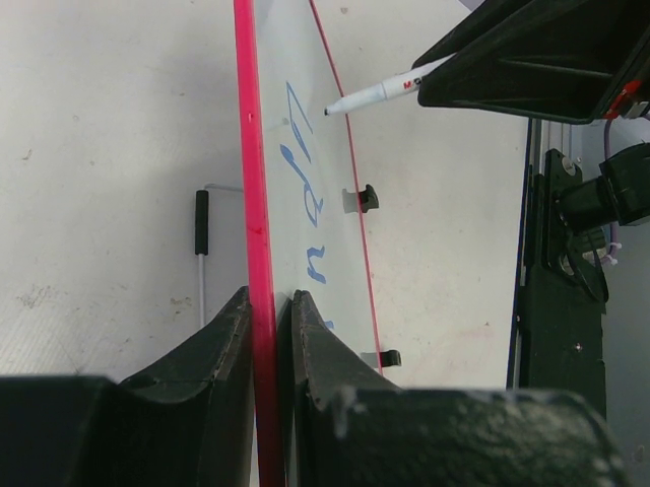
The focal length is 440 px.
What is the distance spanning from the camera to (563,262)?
1.936 feet

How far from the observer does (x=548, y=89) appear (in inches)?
8.37

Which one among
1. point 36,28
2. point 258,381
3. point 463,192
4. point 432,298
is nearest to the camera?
point 258,381

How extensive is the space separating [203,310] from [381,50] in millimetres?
387

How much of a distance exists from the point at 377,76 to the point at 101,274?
378mm

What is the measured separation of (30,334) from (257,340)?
22.8 cm

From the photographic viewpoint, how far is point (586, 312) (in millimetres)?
587

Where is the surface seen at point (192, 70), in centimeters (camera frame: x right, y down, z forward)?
(-11.9, -15.5, 38.5)

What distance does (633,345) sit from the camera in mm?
636

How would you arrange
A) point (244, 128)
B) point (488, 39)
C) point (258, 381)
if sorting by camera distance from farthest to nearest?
1. point (488, 39)
2. point (244, 128)
3. point (258, 381)

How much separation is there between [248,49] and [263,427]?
0.116 meters

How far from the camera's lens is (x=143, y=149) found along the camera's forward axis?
1.115 ft

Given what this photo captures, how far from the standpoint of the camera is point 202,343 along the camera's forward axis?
0.309 ft

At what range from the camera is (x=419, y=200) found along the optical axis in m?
0.494

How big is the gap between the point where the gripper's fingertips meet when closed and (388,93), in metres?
0.123

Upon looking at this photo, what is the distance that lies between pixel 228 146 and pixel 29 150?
153mm

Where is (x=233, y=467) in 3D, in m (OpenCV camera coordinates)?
(-0.019, 0.045, 0.087)

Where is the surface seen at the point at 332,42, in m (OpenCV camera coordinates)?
(0.008, -0.226, 0.497)

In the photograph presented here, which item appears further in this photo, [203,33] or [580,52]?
[203,33]

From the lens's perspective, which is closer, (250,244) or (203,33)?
(250,244)

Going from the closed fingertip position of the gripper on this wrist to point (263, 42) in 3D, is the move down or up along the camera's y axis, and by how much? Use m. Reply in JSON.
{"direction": "up", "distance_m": 0.093}

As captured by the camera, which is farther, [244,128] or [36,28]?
[36,28]

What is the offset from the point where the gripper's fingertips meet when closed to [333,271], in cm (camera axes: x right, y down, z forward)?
(2.1, -0.5, 7.5)

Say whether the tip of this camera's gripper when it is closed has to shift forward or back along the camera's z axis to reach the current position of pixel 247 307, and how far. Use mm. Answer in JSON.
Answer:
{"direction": "back", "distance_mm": 28}

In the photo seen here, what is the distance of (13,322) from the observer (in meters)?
0.261

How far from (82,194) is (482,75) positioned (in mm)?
270

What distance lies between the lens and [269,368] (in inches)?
4.42
